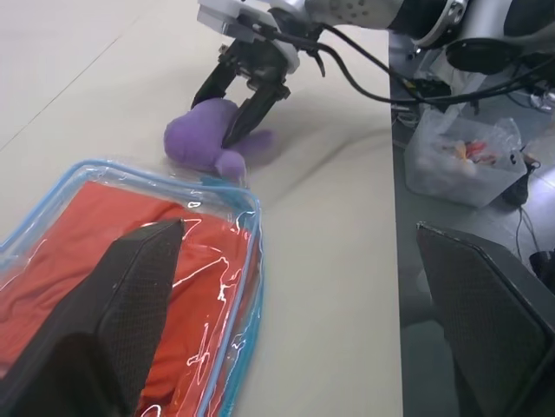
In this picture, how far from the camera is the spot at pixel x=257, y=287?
Somewhere near 27.2 centimeters.
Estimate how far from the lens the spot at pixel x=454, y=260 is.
Roughly 8.3 centimeters.
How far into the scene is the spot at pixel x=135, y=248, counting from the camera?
Estimated at 7.2 centimeters.
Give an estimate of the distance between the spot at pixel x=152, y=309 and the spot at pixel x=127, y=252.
Roughly 1.5 centimeters in a straight line.
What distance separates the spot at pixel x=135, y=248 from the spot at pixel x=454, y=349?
About 7.7 centimeters, straight-line.
